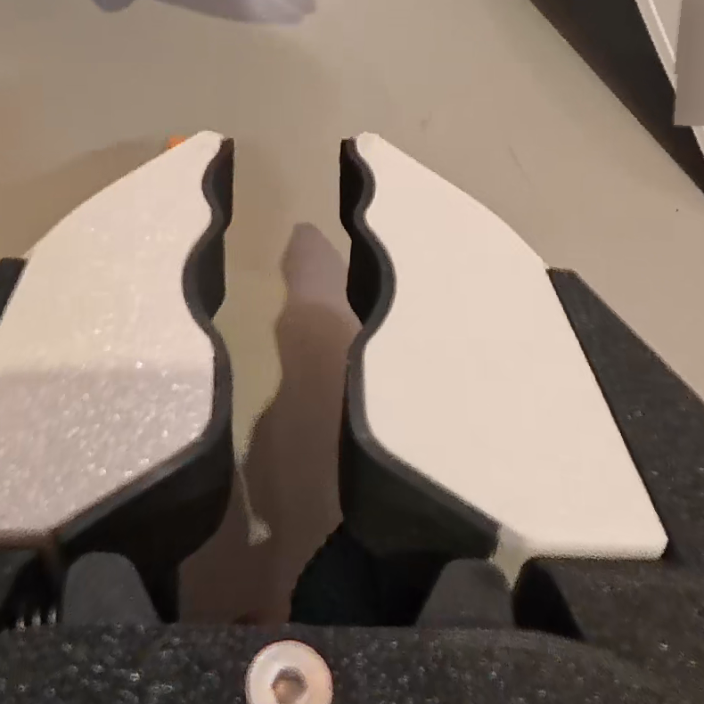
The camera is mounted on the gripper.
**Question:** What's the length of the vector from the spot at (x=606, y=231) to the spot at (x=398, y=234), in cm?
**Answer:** approximately 11.8 cm

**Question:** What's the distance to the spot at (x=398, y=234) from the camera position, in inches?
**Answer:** approximately 4.0 in

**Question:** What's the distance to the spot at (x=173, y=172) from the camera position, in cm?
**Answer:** approximately 10.7 cm

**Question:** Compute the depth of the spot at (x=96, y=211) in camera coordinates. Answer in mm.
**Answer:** approximately 98 mm

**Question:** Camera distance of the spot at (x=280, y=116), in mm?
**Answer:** approximately 202 mm

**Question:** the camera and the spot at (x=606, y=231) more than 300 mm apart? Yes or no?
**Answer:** no

